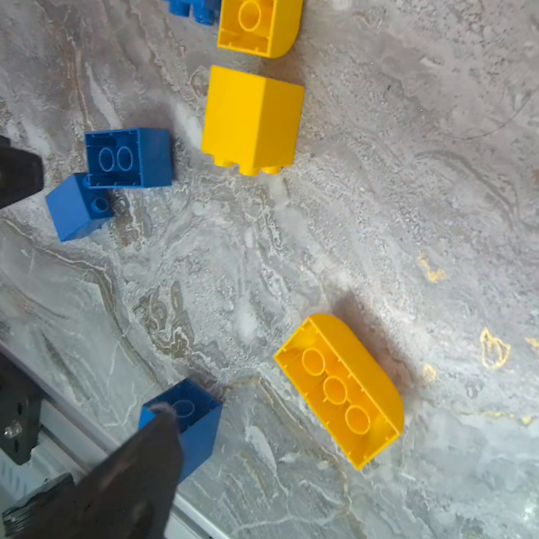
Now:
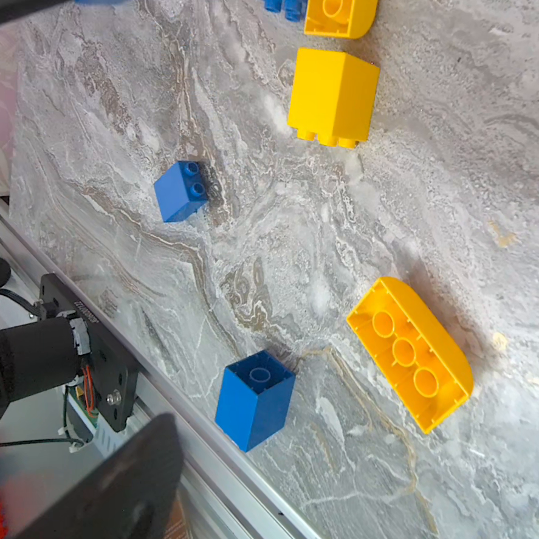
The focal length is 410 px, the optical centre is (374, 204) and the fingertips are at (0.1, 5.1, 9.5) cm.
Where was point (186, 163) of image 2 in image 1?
[85, 176]
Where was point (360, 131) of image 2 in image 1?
[285, 157]
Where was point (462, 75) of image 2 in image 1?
[392, 104]
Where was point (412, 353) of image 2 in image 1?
[343, 391]
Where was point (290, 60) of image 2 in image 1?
[203, 68]
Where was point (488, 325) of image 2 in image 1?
[418, 357]
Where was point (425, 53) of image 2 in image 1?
[353, 77]
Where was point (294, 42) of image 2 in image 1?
[208, 48]
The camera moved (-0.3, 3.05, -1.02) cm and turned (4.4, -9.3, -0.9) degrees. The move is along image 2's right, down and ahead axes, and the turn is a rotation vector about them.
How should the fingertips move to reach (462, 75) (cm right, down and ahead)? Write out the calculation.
Match in image 1: (392, 104)
Lens distortion: small
With the camera's turn undone = (392, 104) rotated by (-4.4, 9.3, 0.9) degrees = (460, 136)
Shift in y = 136 − 75 = 61 px
Pixels from centre = 136 − 204 = -68 px
Depth = (focal length × move down − pixels from centre × move ahead) / shift = (410 × 3.05 − (-68) × (-1.02)) / 61 = (1250.5 − 69.36) / 61 = 1181.14 / 61 = 19.4 cm
Right of the camera ≈ 4.1 cm
Down from the camera ≈ -5.7 cm
Offset = (right, down, depth) − fingertips = (4.1, -5.7, 19.4) − (0.1, 5.1, 9.5) = (4.0, -10.8, 9.9) cm
Between the fingers? no
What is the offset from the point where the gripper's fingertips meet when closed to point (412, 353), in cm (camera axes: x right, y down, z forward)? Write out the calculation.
Match in image 1: (343, 391)
Lens distortion: small
With the camera's turn undone = (343, 391) rotated by (-4.4, 9.3, 0.9) degrees = (407, 431)
Shift in y = 431 − 353 = 78 px
Pixels from centre = 431 − 204 = 227 px
Depth = (focal length × move down − pixels from centre × move ahead) / shift = (410 × 3.05 − 227 × (-1.02)) / 78 = (1250.5 − (-231.54)) / 78 = 1482.04 / 78 = 19.0 cm
Right of the camera ≈ 1.7 cm
Down from the camera ≈ 6.4 cm
Offset = (right, down, depth) − fingertips = (1.7, 6.4, 19.0) − (0.1, 5.1, 9.5) = (1.6, 1.3, 9.5) cm
Between the fingers? no
